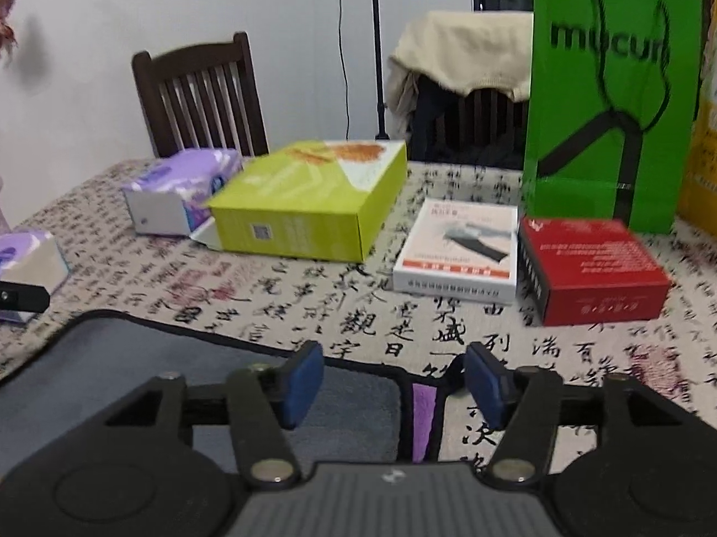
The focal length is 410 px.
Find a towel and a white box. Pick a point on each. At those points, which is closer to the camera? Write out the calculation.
Towel: pixel (134, 368), depth ≈ 24.1 cm
White box: pixel (457, 250), depth ≈ 34.4 cm
Depths: 24.1 < 34.4
Closer: towel
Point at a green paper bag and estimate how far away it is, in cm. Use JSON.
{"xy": [608, 98], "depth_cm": 34.4}
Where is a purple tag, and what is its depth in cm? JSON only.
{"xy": [424, 413], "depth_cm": 22.6}
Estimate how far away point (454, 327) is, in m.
0.297
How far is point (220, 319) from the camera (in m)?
0.311
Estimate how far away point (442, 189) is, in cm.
51.5
